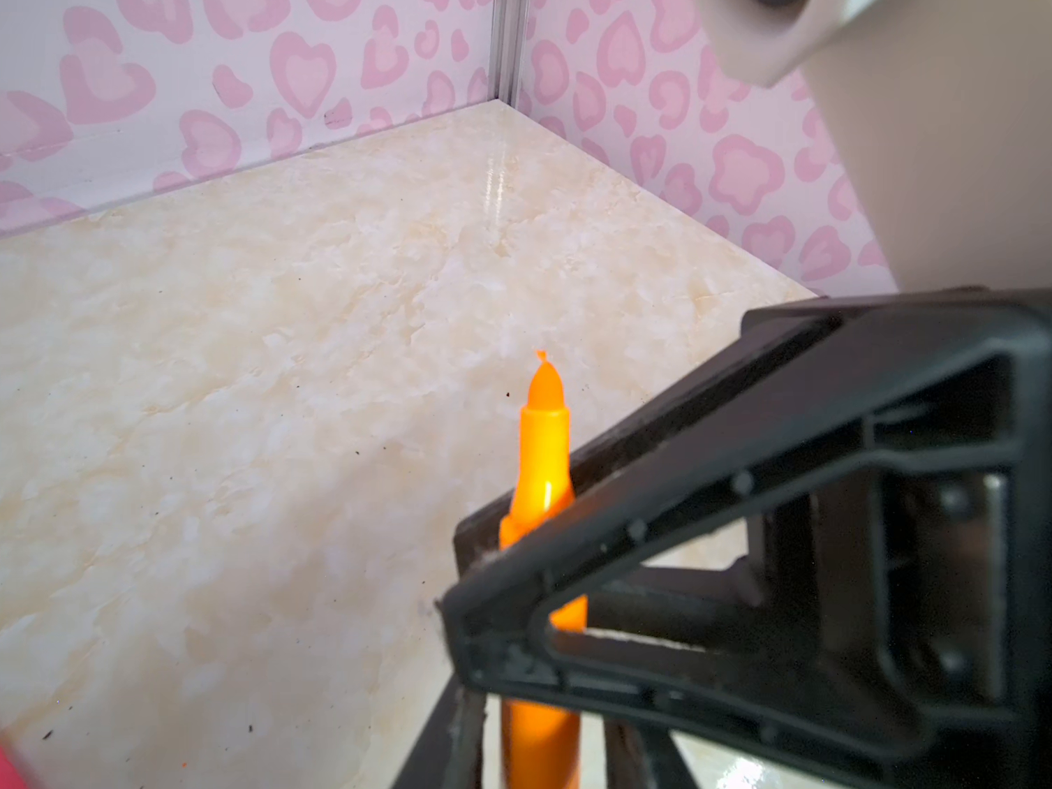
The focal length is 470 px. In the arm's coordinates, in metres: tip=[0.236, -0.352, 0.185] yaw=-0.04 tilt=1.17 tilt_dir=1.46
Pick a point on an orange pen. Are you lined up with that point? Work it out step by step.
Orange pen: at (538, 727)
Where the gripper would land, going straight down: (537, 679)
Error right in the picture ≈ -0.001 m
Error up in the picture ≈ -0.009 m
Picture right, in the arm's axes = (cos(yaw), sin(yaw)) = (cos(-0.04), sin(-0.04)) = (0.999, -0.040)
Picture up, in the arm's axes = (-sin(yaw), cos(yaw)) = (0.040, 0.999)
Move = error right × picture right + error up × picture up = -0.001 × (0.999, -0.040) + (-0.009) × (0.040, 0.999) = (-0.001, -0.009) m
New position = tip + move = (0.236, -0.352) + (-0.001, -0.009) = (0.235, -0.361) m
Length of the move = √((-0.001)² + (-0.009)²) = 0.009 m
Lined up (within 0.02 m)? 0.009 < 0.02, so yes
